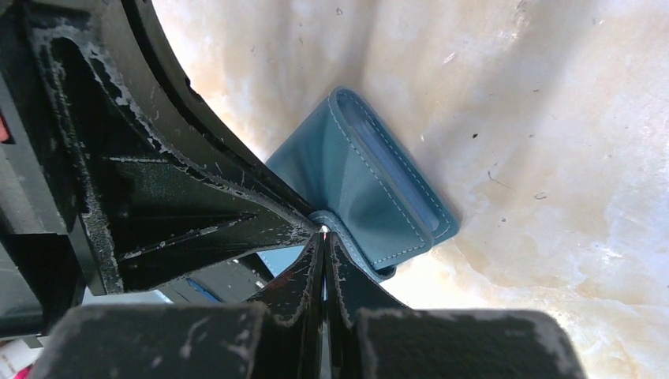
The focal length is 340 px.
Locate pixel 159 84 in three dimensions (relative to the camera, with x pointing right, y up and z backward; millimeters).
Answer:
(-47, 29, -91)

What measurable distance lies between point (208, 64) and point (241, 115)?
34 millimetres

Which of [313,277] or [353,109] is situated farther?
[353,109]

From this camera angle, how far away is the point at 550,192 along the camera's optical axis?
0.386ft

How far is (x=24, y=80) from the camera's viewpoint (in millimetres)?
59

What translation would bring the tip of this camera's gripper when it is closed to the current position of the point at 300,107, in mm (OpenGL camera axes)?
(-12, 61, -16)

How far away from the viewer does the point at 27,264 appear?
8.8 centimetres

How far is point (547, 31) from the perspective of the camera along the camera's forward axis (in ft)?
0.33

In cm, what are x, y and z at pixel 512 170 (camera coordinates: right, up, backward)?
(6.4, 0.7, -12.2)

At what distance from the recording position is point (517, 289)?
0.452 feet

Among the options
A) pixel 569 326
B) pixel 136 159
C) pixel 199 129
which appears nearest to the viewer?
pixel 136 159

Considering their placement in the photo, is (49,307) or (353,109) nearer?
(49,307)

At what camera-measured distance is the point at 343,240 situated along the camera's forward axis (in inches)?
5.99

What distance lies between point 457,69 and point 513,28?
0.02m

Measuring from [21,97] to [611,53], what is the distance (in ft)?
0.46

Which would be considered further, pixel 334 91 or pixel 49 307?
pixel 334 91

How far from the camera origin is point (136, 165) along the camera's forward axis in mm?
98

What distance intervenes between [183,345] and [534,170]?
12.2 centimetres

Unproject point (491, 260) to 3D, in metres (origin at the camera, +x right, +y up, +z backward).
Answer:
(0.064, -0.028, -0.140)

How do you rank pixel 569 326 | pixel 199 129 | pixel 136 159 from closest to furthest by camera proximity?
pixel 136 159, pixel 199 129, pixel 569 326

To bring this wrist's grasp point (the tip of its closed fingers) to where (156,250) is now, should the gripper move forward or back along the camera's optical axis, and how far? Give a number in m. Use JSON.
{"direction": "back", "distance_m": 0.026}

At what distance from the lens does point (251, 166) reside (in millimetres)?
127

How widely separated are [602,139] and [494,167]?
0.107 feet

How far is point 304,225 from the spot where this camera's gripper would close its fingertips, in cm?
1.1

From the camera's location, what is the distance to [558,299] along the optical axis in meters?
0.13

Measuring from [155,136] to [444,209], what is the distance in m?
0.11

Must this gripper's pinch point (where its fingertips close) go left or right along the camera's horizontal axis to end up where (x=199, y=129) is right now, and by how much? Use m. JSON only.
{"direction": "left", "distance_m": 0.041}
